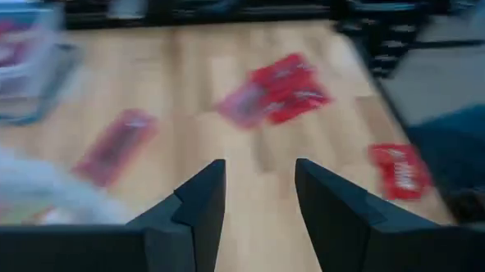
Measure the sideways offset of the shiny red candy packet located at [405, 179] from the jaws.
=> Right: 0.221 m
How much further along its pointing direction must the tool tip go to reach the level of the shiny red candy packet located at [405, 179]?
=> 0.223 m
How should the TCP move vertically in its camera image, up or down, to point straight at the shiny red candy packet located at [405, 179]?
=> Down
